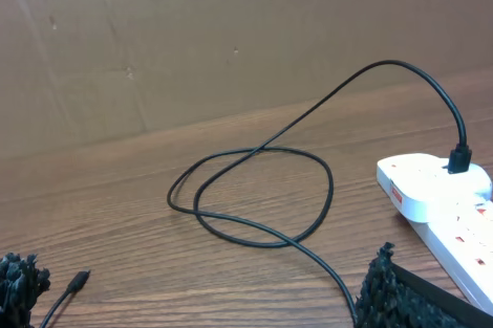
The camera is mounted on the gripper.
(1) Is the target, the white elongated power strip, left or right of where the fingers are?
Solution: Right!
(2) What's the distance from my viewpoint to the white elongated power strip?
Solution: It's about 24.9 cm away.
